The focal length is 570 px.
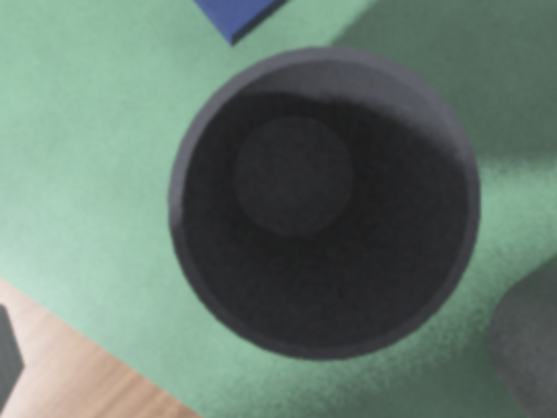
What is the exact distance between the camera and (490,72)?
0.20m

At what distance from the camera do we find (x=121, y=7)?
0.624 ft

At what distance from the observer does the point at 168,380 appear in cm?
21.0

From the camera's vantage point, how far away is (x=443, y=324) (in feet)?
0.70

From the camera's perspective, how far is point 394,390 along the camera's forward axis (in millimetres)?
216

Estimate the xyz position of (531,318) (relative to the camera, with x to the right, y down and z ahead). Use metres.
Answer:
(0.081, 0.035, 0.187)

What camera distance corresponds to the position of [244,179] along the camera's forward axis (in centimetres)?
19.8

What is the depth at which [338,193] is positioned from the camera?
20.1cm

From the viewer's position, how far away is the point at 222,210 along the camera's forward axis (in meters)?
0.17

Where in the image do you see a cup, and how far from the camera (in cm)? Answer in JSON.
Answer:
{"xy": [324, 203], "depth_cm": 20.1}
